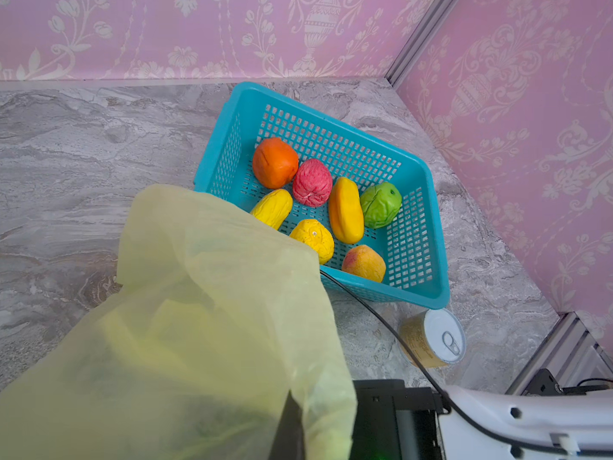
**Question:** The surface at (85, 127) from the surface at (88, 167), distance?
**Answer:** 6.9 cm.

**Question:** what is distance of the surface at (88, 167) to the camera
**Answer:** 39.4 cm.

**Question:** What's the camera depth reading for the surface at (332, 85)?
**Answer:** 70.9 cm.

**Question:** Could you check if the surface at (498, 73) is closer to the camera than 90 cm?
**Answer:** Yep.

